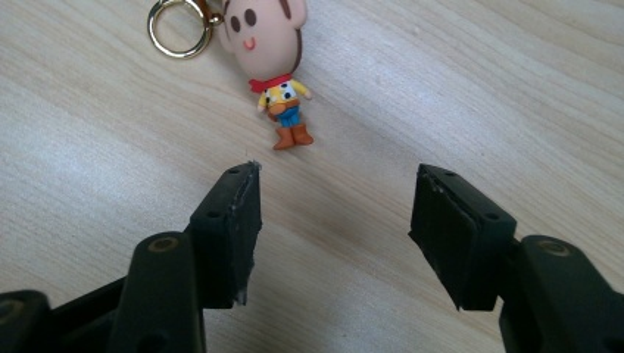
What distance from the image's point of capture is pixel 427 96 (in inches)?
5.32

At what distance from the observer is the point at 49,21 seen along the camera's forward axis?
4.65 inches

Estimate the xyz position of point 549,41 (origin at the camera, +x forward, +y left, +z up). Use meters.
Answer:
(0.141, -0.106, 0.060)

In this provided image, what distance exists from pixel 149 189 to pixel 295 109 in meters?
0.064

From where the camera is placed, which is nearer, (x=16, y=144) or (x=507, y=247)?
(x=507, y=247)

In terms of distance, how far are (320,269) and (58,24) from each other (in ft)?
0.451

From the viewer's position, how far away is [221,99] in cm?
12.6

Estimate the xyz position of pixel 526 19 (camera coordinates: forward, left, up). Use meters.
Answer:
(0.139, -0.094, 0.069)

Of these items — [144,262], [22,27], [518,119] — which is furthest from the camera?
[518,119]

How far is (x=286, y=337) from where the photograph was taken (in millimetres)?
131

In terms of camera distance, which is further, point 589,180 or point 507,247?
point 589,180

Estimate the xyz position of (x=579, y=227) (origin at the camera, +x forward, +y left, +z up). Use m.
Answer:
(0.145, -0.122, -0.023)

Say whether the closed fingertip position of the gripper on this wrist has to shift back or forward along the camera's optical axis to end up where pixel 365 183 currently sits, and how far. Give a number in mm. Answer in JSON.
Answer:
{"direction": "forward", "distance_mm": 21}

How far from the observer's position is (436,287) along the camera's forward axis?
0.138 m

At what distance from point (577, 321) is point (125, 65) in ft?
0.487

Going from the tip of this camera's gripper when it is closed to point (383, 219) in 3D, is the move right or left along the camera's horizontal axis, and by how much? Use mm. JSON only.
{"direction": "right", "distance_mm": 21}

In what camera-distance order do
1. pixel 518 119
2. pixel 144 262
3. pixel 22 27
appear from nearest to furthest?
pixel 144 262 → pixel 22 27 → pixel 518 119

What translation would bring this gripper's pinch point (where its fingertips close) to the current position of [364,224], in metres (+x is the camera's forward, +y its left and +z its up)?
(0.021, -0.013, -0.014)

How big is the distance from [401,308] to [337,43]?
4.50 inches

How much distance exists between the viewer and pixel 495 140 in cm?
13.9

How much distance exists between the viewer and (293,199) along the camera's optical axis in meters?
0.130

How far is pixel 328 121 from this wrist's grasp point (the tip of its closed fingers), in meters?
0.034

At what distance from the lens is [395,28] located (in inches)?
5.23

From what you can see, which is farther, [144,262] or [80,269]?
[80,269]

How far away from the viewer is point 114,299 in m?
0.065

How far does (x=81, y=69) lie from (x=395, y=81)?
123 millimetres

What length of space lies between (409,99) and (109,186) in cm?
12.5
